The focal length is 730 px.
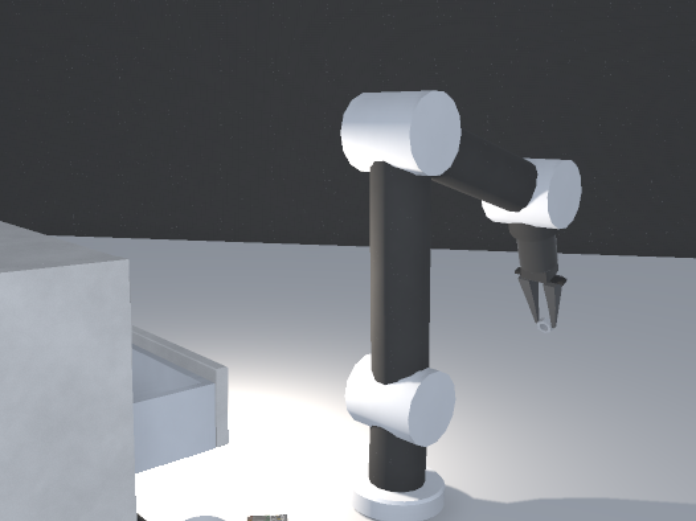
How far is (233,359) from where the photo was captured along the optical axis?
5.733 feet

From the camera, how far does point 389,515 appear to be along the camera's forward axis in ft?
3.352

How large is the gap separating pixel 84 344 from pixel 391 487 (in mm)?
664

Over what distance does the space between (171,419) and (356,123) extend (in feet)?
1.709

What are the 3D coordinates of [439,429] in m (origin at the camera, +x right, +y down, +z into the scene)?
(0.132, 0.242, 1.046)

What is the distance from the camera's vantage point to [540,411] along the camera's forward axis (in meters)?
1.472

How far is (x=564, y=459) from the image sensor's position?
4.122ft

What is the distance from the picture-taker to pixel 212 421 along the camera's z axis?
1.984ft

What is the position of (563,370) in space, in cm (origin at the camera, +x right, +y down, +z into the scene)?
(50.8, 26.2, 173.7)

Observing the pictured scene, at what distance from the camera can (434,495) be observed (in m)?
1.044

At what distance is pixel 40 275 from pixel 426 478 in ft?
2.540

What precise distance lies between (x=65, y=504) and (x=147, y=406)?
0.093 meters

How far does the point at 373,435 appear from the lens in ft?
3.466

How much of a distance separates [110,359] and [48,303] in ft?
0.204

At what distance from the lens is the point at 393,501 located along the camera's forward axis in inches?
40.19

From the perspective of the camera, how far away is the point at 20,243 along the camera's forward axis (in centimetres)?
56.2

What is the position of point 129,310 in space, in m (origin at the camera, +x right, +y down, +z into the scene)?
(-0.156, 0.035, 0.511)
